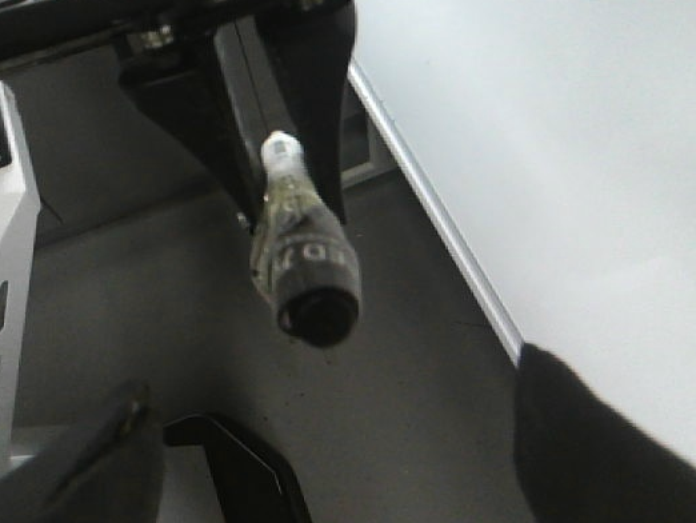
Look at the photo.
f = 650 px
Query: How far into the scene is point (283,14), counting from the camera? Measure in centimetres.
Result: Somewhere near 16.5cm.
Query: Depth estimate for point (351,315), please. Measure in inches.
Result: 5.9in or so.
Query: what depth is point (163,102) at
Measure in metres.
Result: Roughly 0.168m.
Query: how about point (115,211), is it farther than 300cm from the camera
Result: no
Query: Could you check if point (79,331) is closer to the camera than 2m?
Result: yes
